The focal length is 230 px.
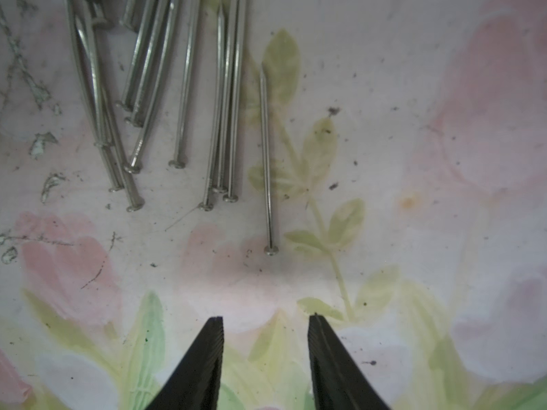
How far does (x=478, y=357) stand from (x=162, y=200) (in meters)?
0.18

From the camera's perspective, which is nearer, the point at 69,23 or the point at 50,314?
the point at 69,23

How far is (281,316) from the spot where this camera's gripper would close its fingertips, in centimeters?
3.4

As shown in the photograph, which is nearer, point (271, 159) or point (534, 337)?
point (271, 159)

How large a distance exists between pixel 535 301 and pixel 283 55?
0.510 ft

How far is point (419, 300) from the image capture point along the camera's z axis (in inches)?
4.66

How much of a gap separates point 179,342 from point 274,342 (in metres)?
0.06

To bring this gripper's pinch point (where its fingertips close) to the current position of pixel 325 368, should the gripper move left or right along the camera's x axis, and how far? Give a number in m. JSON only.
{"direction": "right", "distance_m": 0.020}

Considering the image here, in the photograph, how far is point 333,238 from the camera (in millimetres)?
110

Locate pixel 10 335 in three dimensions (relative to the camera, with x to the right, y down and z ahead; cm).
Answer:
(-17.9, 8.3, 15.2)

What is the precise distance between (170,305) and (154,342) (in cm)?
3.3

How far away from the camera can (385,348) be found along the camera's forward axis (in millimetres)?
131

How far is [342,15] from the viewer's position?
80 millimetres

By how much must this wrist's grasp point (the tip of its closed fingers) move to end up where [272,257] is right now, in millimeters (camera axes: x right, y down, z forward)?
(3, -24, 19)

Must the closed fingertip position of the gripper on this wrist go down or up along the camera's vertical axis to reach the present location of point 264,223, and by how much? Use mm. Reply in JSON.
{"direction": "up", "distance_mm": 40}

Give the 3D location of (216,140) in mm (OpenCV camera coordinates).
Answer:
(-24, -26, 97)

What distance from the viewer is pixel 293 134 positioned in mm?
95

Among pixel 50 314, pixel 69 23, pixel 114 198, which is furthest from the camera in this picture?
pixel 50 314

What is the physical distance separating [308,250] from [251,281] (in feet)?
0.11

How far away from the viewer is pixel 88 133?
100mm

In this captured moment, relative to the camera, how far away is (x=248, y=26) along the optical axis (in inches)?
3.25

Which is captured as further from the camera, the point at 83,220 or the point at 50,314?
the point at 50,314

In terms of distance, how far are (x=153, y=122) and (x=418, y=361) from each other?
17.8cm

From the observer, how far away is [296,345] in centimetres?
13.5

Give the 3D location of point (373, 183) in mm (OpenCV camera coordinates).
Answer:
(42, -9, 100)

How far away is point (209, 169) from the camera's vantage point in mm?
100

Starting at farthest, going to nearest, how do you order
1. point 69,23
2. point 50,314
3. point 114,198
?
point 50,314 → point 114,198 → point 69,23
